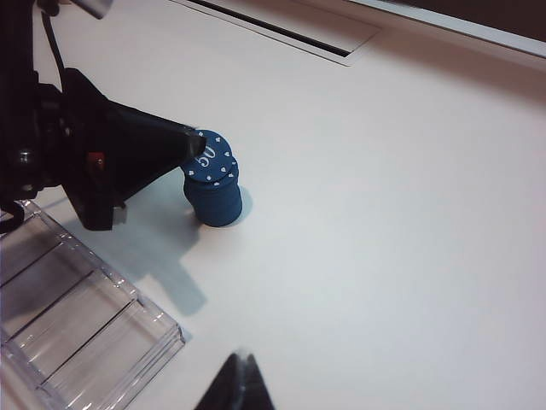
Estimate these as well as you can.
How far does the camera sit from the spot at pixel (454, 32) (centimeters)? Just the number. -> 50.1
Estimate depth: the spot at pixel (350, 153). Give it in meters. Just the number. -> 0.360
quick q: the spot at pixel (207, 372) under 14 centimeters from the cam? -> Nope
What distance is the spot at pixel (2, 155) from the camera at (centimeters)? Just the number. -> 18.0
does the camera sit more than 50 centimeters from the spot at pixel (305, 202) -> Nope
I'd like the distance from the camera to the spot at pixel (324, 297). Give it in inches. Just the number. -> 10.5
